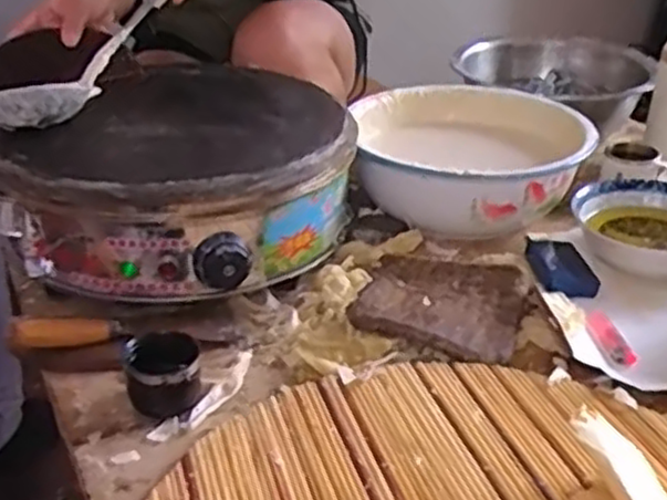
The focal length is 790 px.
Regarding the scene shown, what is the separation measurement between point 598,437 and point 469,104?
25.20 inches

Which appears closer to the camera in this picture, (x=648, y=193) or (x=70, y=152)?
(x=70, y=152)

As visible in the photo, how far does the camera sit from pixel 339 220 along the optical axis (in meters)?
0.853

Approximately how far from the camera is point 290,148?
2.564 feet

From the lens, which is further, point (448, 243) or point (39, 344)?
point (448, 243)

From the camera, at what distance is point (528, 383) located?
0.671 meters

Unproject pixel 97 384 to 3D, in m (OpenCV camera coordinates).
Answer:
(-0.208, 0.119, 0.687)

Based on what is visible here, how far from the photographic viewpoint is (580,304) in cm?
79.2

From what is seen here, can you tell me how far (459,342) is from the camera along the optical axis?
714 millimetres

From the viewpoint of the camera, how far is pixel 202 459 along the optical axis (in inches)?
22.90

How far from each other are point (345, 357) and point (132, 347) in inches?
7.45

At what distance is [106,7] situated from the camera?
3.429 ft

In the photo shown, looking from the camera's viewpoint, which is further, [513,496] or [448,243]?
[448,243]

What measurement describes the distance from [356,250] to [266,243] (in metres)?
0.131

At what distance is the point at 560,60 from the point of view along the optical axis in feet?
4.298

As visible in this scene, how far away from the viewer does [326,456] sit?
589 millimetres

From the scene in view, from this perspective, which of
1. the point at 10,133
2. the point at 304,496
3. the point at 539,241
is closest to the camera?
the point at 304,496

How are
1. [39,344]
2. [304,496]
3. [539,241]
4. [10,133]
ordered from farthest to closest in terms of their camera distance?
[539,241] > [10,133] > [39,344] > [304,496]

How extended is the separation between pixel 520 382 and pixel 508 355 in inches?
1.77

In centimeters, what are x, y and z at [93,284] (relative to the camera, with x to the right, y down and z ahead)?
(-23.1, 3.4, 75.5)

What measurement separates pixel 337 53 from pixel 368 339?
66.6 centimetres

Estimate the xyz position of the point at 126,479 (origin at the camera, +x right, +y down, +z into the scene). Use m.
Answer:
(-0.157, 0.175, 0.586)

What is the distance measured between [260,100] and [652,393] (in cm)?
49.0
